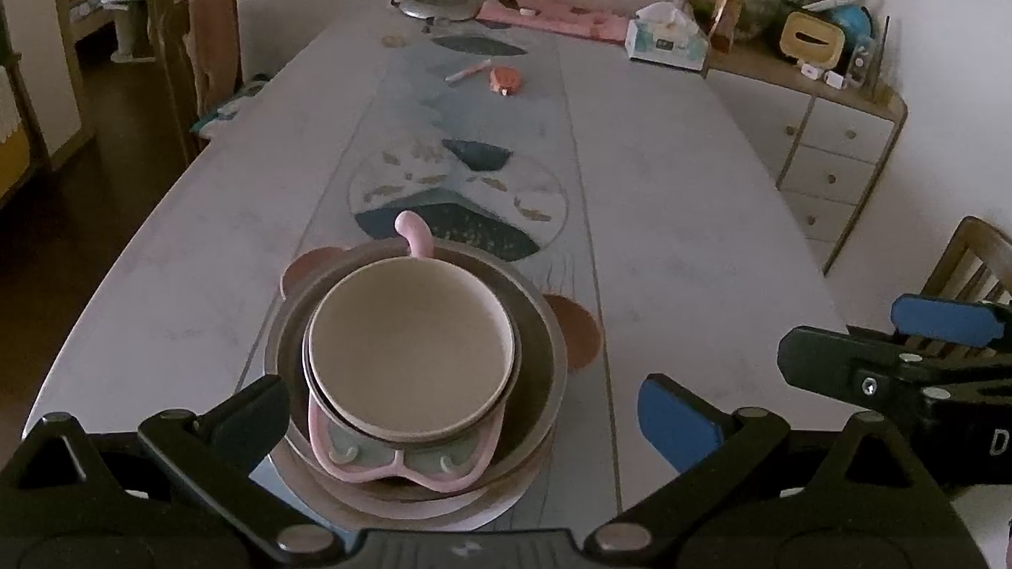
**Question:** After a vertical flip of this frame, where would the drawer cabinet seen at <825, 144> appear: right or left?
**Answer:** right

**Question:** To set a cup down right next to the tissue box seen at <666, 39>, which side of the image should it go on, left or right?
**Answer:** right

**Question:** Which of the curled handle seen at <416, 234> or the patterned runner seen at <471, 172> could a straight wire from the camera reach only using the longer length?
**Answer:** the patterned runner

